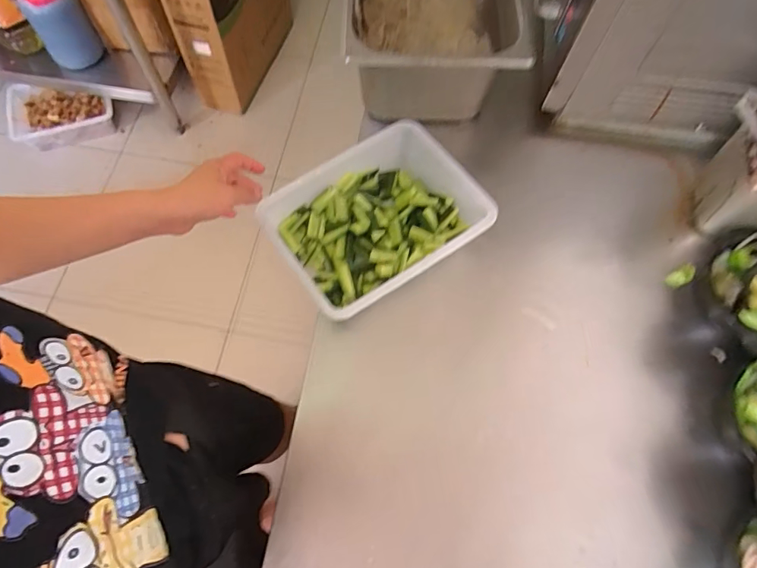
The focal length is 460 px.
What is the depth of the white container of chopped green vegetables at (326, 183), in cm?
63.8
